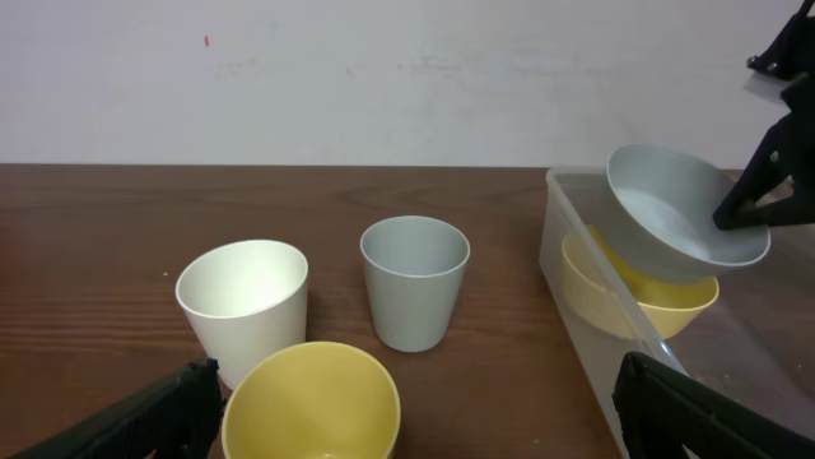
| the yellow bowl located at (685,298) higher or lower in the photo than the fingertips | higher |
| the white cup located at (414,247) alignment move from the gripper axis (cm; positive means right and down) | (0.3, 8.5) |
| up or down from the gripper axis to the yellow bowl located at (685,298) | down |
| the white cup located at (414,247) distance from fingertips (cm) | 23.4 |
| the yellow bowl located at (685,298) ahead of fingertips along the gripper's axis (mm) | 192 |
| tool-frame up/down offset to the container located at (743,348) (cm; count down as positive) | 15.8 |
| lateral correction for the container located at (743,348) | right |
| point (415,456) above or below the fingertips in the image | below |
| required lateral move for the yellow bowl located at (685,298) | right |
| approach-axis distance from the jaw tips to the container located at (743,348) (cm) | 18.4 |
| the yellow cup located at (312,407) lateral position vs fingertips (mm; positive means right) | -53 |
